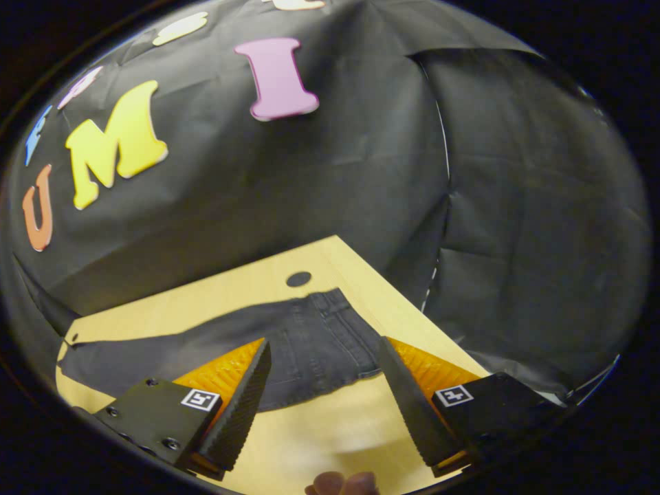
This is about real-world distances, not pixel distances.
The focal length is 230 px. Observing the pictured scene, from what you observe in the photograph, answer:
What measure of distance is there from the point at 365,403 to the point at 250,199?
51.5cm

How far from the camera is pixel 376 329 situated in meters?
0.28

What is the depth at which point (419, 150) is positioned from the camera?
55.7 centimetres

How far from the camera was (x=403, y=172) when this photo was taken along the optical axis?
0.58 meters

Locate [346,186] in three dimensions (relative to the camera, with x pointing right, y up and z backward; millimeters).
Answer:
(47, 188, -576)

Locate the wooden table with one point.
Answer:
[320, 433]

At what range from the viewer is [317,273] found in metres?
0.45

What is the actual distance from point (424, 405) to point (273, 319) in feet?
1.01

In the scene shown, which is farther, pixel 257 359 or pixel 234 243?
pixel 234 243

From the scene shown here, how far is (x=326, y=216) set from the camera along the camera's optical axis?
598mm

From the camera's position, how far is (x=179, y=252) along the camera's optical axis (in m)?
0.48

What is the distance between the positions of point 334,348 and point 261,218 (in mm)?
412

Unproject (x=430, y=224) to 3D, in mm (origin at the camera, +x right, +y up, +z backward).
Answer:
(332, 88, -671)

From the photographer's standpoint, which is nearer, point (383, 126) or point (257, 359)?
point (257, 359)

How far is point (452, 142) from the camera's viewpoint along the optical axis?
544 mm

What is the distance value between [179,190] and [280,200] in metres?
0.26

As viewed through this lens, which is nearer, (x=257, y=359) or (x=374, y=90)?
(x=257, y=359)

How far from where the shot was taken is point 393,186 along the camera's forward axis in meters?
0.59
